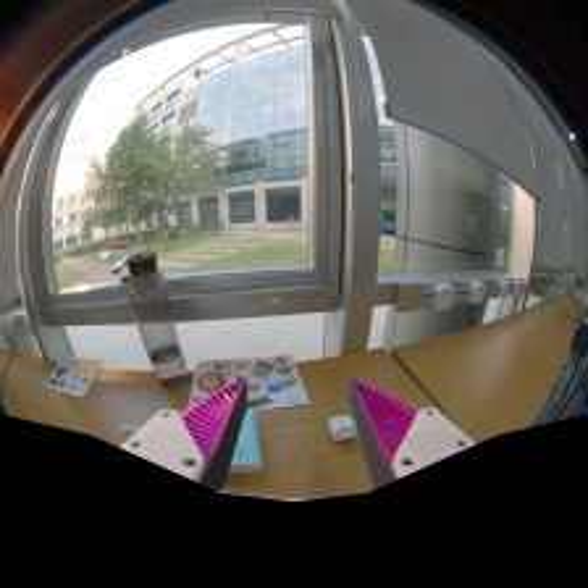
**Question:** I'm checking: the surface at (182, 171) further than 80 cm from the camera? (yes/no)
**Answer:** no

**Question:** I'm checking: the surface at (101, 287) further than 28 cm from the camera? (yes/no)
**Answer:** yes

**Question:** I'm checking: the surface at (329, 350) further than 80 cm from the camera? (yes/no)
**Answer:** no

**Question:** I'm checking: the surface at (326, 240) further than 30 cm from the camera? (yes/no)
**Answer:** yes

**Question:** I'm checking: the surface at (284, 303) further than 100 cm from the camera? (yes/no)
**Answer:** no

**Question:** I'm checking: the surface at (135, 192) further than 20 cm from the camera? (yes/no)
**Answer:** yes

